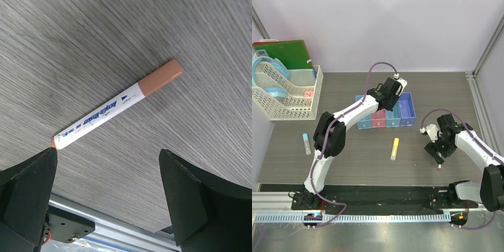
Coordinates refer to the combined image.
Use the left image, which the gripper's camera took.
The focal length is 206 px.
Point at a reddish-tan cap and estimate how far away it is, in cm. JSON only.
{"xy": [162, 77], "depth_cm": 14.0}
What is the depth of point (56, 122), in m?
0.173
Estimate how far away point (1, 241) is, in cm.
7.5
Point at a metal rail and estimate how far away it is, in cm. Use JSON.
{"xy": [99, 231], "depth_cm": 31.9}
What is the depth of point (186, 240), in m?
0.095
